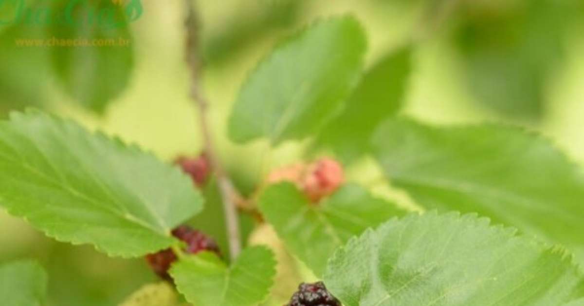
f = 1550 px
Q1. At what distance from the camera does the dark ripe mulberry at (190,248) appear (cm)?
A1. about 45.2 cm

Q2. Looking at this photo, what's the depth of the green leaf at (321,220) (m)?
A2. about 0.463 m

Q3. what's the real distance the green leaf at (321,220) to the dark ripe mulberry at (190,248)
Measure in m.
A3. about 0.041 m

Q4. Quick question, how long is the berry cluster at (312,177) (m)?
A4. about 0.024 m

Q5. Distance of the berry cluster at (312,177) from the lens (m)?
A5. about 0.487 m

